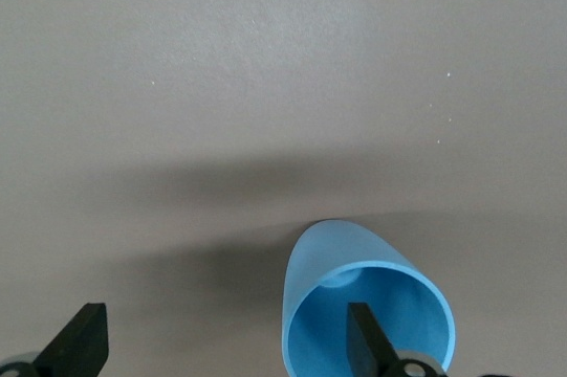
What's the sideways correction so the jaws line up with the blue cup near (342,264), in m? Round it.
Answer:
0.05 m to the right
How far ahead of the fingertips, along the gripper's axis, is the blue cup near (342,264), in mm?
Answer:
19 mm
